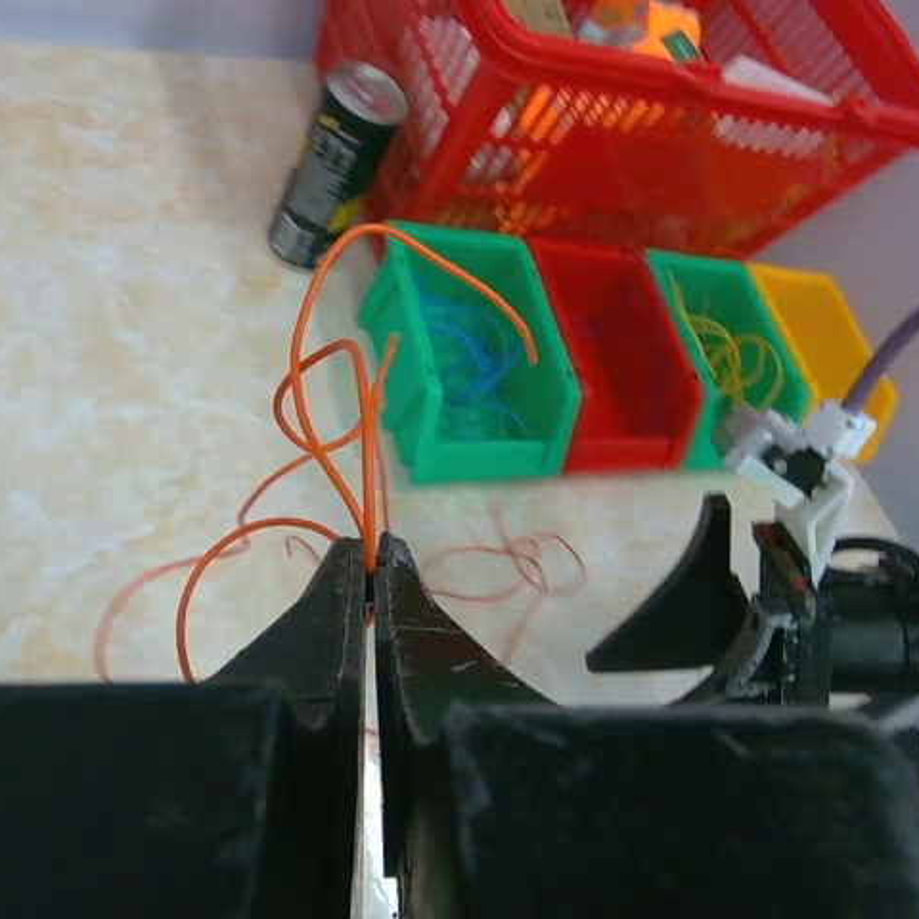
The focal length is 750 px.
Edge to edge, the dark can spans 5 cm.
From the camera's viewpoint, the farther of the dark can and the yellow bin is the yellow bin.
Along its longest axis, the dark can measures 15 cm.
